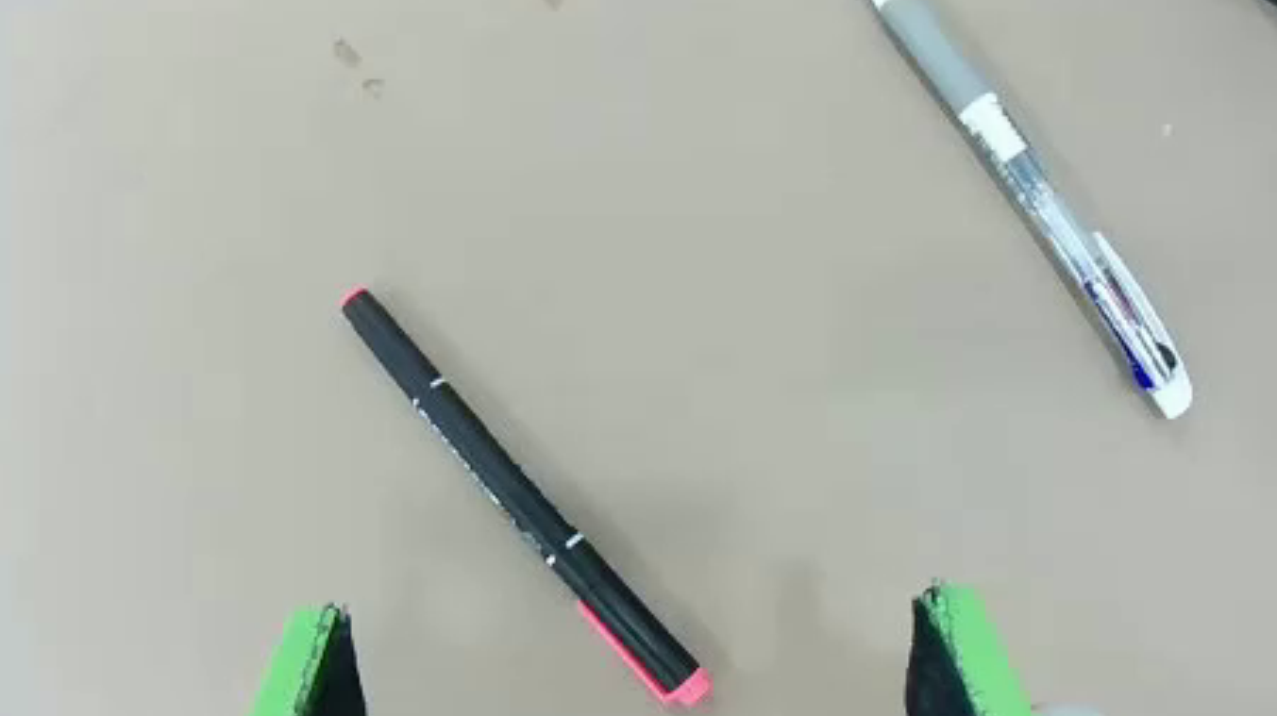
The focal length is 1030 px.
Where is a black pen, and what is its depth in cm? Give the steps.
Pixel: (610, 604)
Endpoints: (342, 301), (696, 702)
Size in pixels = sqrt((696 - 342)^2 + (702 - 301)^2) = 535 px
Physical size: about 13.2 cm
Distance = focal length * physical size / size in pixels = 1030 * 13.2 / 535 = 25.4 cm
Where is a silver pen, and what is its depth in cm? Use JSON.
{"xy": [1083, 250], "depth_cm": 23.1}
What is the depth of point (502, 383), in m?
0.256
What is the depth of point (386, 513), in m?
0.256
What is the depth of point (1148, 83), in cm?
24.0
